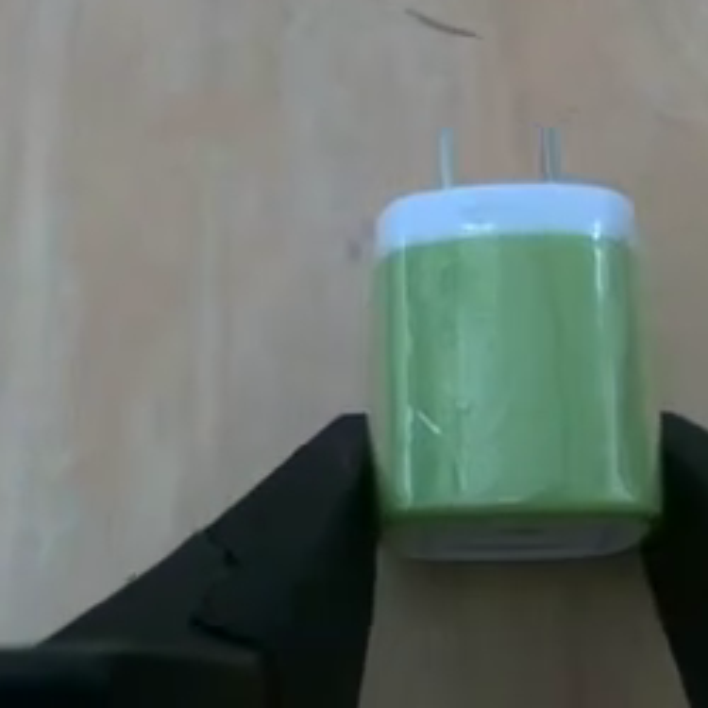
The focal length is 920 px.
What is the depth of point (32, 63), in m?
0.147
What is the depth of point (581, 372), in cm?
8.9
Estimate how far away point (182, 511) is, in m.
0.114
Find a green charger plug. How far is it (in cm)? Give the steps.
Position in the image: (514, 386)
Opposite edges: (372, 345), (641, 345)
Span in the image = 641 − 372 = 269 px
True span ≈ 2.7 cm
Distance from the camera = focal length × true span / span in the image = 920 × 2.7 / 269 = 9.2 cm
